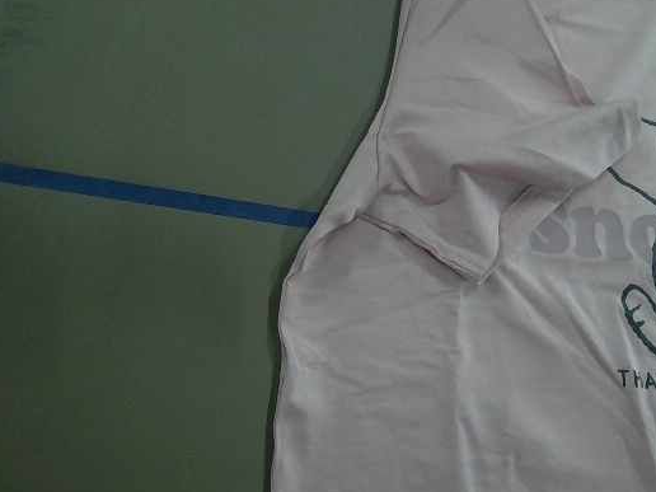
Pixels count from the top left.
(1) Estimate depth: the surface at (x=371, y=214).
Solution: 0.332 meters
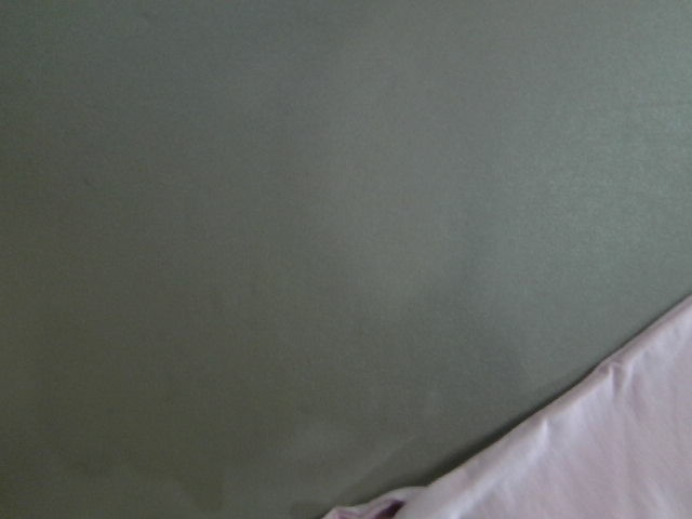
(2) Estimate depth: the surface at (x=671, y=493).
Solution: 0.177 meters
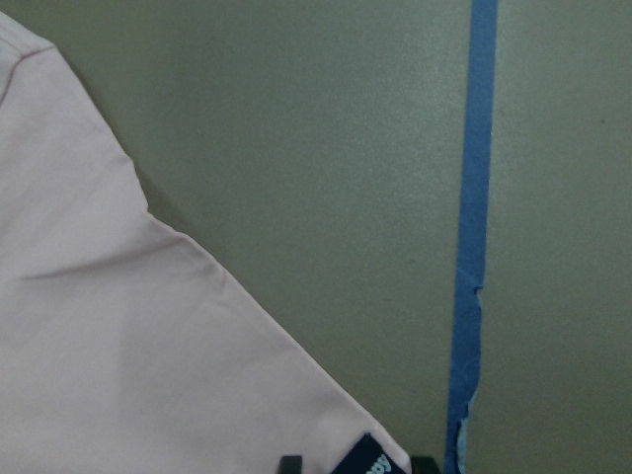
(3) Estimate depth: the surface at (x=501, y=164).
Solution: 0.171 meters
